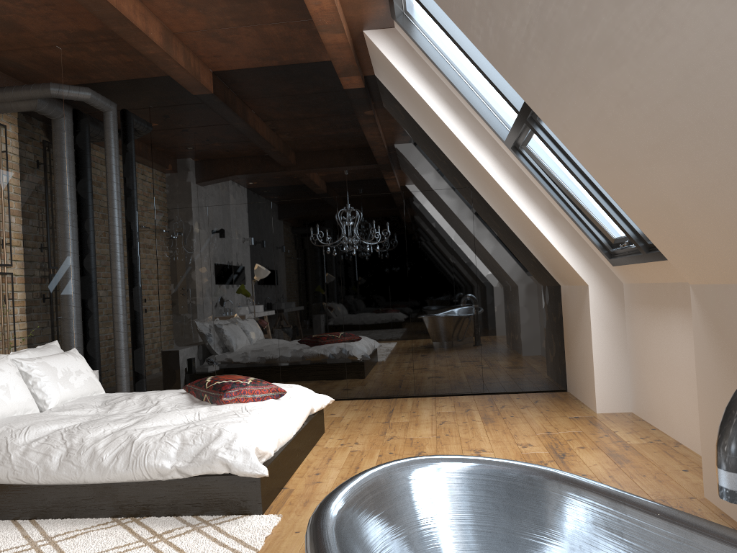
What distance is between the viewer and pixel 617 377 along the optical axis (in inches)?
196

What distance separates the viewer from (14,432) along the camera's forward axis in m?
3.42

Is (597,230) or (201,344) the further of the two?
(201,344)

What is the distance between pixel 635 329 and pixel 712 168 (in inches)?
115

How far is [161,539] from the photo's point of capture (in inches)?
111

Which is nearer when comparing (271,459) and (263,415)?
(271,459)

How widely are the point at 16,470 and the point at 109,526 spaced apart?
60 centimetres

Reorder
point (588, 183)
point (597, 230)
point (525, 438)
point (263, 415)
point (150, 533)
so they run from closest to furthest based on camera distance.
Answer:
point (150, 533), point (263, 415), point (588, 183), point (525, 438), point (597, 230)

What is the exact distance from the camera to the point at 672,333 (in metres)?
4.00

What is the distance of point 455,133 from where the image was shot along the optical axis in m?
5.13

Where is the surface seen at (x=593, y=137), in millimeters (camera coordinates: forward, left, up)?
(2713, -956, 589)

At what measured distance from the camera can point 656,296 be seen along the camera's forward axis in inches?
168

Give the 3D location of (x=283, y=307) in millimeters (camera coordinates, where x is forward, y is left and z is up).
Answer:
(6358, 850, -312)

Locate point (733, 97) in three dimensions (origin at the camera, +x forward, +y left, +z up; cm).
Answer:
(169, -97, 47)

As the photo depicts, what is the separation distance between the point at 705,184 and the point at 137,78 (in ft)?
19.2

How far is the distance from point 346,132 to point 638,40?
4.62m

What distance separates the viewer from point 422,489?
1.65 m

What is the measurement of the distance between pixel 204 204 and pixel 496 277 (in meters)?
3.01

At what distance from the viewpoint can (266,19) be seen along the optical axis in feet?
17.5

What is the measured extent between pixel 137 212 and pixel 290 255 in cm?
166

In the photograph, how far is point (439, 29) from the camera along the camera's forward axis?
4.45 meters

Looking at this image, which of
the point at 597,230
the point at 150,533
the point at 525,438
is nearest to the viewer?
the point at 150,533
